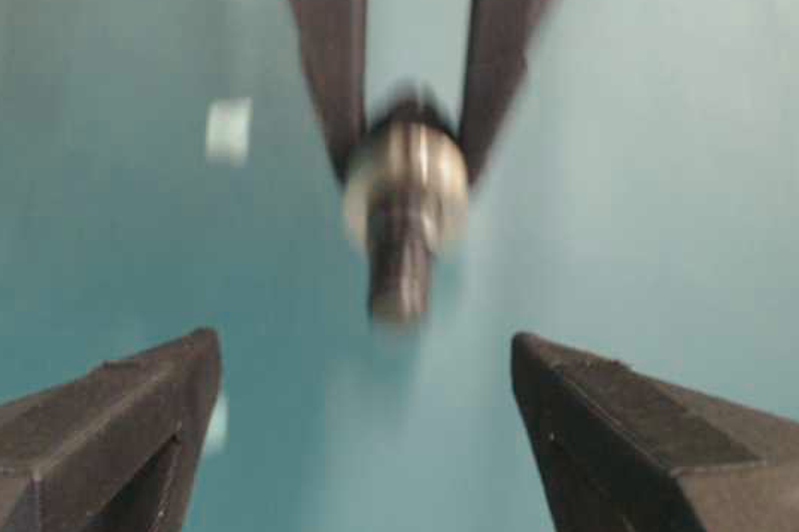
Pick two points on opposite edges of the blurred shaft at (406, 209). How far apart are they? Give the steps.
True span ~ 2.3 cm
Opposite edges: (345, 183), (456, 230)
Span in pixels = sqrt((456 - 345)**2 + (230 - 183)**2) = 121 px
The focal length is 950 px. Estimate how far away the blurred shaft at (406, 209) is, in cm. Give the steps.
Distance = focal length * true span / span in pixels = 950 * 2.3 / 121 = 18.1 cm
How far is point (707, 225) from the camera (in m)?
0.304
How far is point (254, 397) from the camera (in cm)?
25.9
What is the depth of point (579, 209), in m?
0.298
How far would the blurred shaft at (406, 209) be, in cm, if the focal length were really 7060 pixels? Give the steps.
Distance = focal length * true span / span in pixels = 7060 * 2.3 / 121 = 134.2 cm
